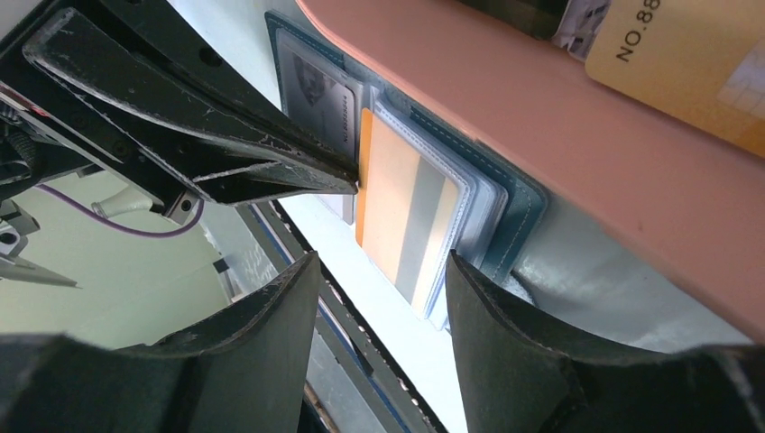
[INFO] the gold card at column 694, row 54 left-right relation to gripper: right
